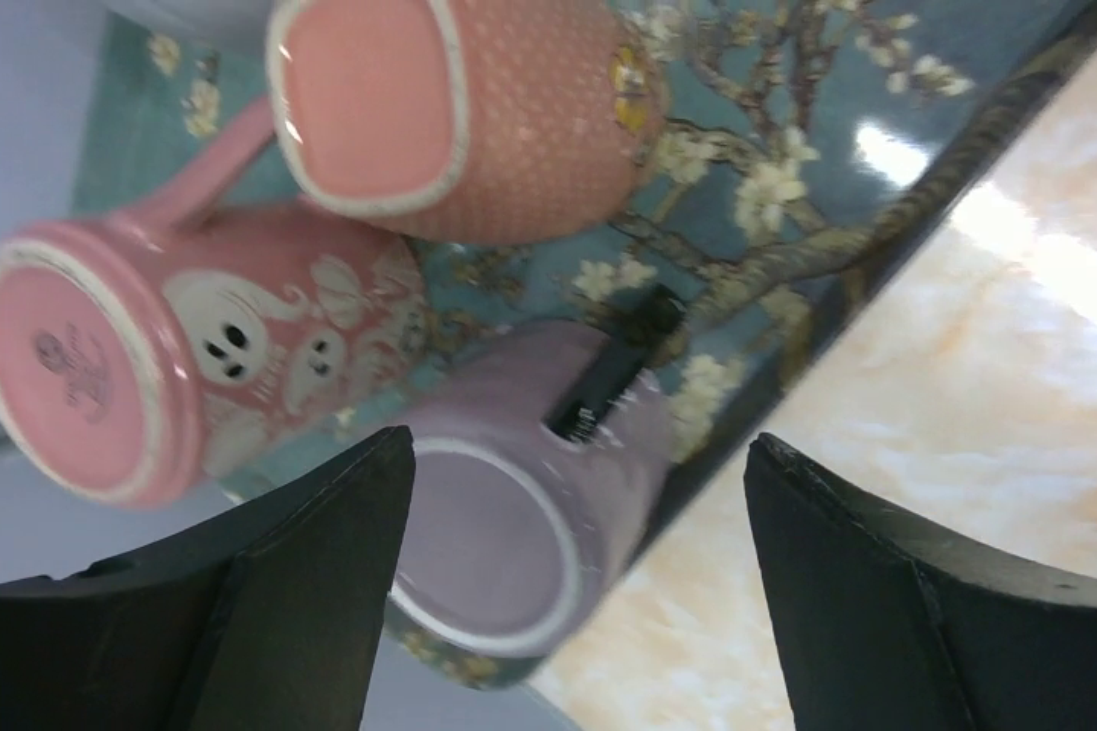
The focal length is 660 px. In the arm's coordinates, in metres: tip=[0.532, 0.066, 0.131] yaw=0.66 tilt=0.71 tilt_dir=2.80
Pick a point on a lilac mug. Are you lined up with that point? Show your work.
Lilac mug: at (526, 488)
Going straight down, the gripper lands at: (634, 397)
Error right in the image ≈ -0.019 m
Error up in the image ≈ -0.019 m
Image right, in the arm's axes = (cos(yaw), sin(yaw)) = (cos(0.66), sin(0.66)) = (0.790, 0.613)
Image up, in the arm's axes = (-sin(yaw), cos(yaw)) = (-0.613, 0.790)
Move = error right × image right + error up × image up = -0.019 × (0.790, 0.613) + (-0.019) × (-0.613, 0.790) = (-0.003, -0.027) m
Goal = tip + move = (0.532, 0.066) + (-0.003, -0.027) = (0.529, 0.039) m
Length of the move = √((-0.003)² + (-0.027)²) = 0.027 m
Lined up (within 0.02 m)? 0.027 ≥ 0.02, so no
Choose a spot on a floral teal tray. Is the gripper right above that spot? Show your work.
Floral teal tray: at (785, 92)
Going straight down, the gripper lands at: (634, 397)
Error right in the image ≈ 0.026 m
Error up in the image ≈ 0.085 m
Image right, in the arm's axes = (cos(yaw), sin(yaw)) = (cos(0.66), sin(0.66)) = (0.790, 0.613)
Image up, in the arm's axes = (-sin(yaw), cos(yaw)) = (-0.613, 0.790)
Move = error right × image right + error up × image up = 0.026 × (0.790, 0.613) + 0.085 × (-0.613, 0.790) = (-0.032, 0.083) m
Goal = tip + move = (0.532, 0.066) + (-0.032, 0.083) = (0.500, 0.149) m
Length of the move = √((-0.032)² + 0.083²) = 0.089 m
Lined up (within 0.02 m)? 0.089 ≥ 0.02, so no
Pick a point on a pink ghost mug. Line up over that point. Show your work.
Pink ghost mug: at (221, 358)
Going straight down, the gripper lands at: (634, 397)
Error right in the image ≈ -0.102 m
Error up in the image ≈ 0.011 m
Image right, in the arm's axes = (cos(yaw), sin(yaw)) = (cos(0.66), sin(0.66)) = (0.790, 0.613)
Image up, in the arm's axes = (-sin(yaw), cos(yaw)) = (-0.613, 0.790)
Move = error right × image right + error up × image up = -0.102 × (0.790, 0.613) + 0.011 × (-0.613, 0.790) = (-0.087, -0.054) m
Goal = tip + move = (0.532, 0.066) + (-0.087, -0.054) = (0.445, 0.012) m
Length of the move = √((-0.087)² + (-0.054)²) = 0.102 m
Lined up to begin with (within 0.02 m)? 0.102 ≥ 0.02, so no
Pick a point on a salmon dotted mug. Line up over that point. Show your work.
Salmon dotted mug: at (511, 122)
Going straight down, the gripper lands at: (634, 397)
Error right in the image ≈ -0.017 m
Error up in the image ≈ 0.070 m
Image right, in the arm's axes = (cos(yaw), sin(yaw)) = (cos(0.66), sin(0.66)) = (0.790, 0.613)
Image up, in the arm's axes = (-sin(yaw), cos(yaw)) = (-0.613, 0.790)
Move = error right × image right + error up × image up = -0.017 × (0.790, 0.613) + 0.070 × (-0.613, 0.790) = (-0.056, 0.045) m
Goal = tip + move = (0.532, 0.066) + (-0.056, 0.045) = (0.476, 0.111) m
Length of the move = √((-0.056)² + 0.045²) = 0.072 m
Lined up to begin with (within 0.02 m)? 0.072 ≥ 0.02, so no
